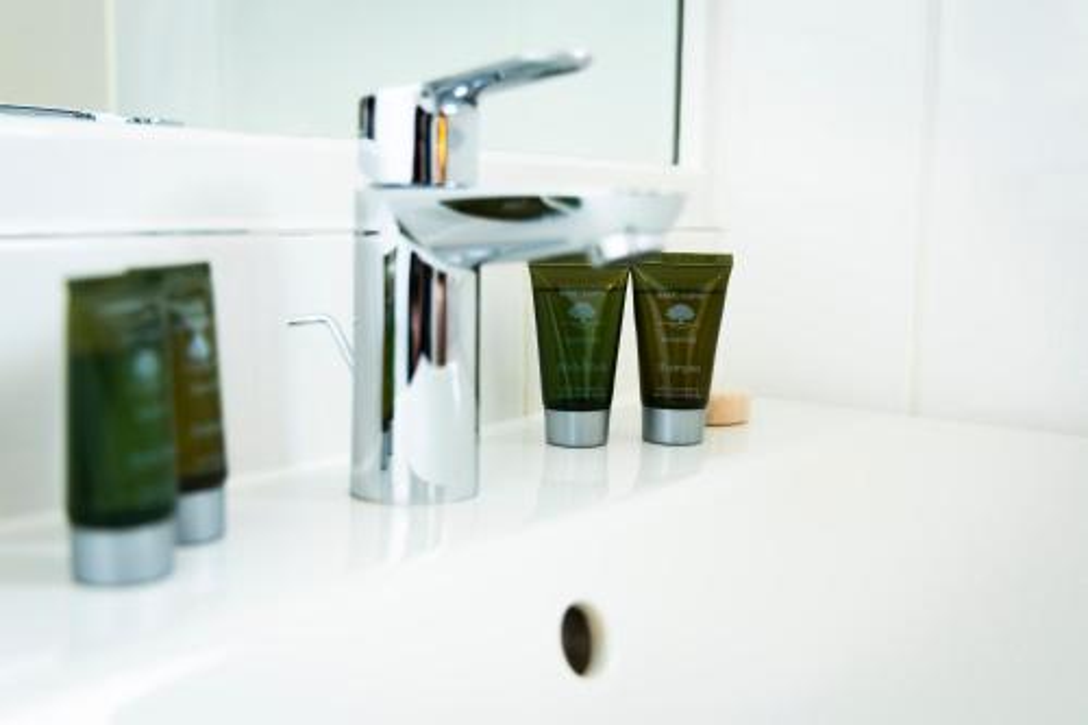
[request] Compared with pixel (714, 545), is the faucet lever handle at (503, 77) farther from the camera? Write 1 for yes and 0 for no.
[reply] 0
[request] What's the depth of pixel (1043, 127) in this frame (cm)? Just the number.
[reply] 86
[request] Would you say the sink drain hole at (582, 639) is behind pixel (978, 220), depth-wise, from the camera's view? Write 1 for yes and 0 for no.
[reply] 0
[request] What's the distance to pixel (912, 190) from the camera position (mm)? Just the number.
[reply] 911
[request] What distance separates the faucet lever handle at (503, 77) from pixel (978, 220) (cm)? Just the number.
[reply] 32
